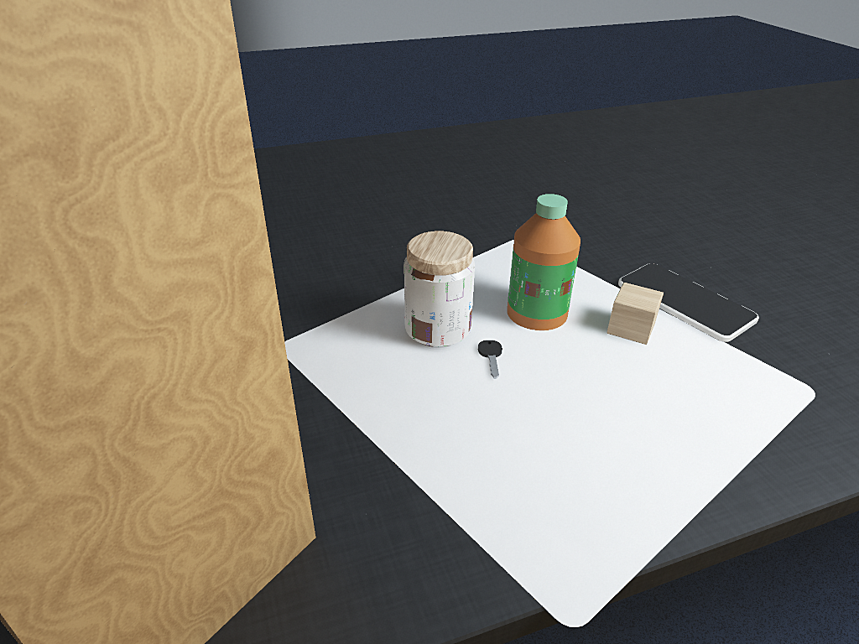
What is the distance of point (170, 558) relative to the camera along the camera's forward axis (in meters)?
0.35

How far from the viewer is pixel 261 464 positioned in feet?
1.28

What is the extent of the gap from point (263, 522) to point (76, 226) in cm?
24.2

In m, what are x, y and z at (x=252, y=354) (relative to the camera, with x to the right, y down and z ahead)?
(-0.097, 0.018, 0.348)

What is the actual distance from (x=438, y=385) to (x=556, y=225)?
19.7cm

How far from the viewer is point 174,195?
10.74 inches

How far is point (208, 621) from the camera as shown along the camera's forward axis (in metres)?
0.41

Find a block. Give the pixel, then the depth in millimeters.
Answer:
[634,313], 654 millimeters

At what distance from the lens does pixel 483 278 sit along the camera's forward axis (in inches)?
30.32

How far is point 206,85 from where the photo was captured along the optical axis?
0.871 feet

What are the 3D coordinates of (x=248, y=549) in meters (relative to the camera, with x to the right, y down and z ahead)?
(-0.118, 0.148, 0.413)

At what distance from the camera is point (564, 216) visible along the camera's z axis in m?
0.64

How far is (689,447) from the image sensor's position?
1.814ft

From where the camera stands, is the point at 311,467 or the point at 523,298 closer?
the point at 311,467

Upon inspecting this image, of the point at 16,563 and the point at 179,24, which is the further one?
the point at 16,563

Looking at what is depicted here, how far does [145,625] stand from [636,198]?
0.84m

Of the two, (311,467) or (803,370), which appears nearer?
(311,467)

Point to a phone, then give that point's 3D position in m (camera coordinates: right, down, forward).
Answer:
(694,303), at (0.300, -0.021, 0.718)

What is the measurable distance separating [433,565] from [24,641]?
9.96 inches
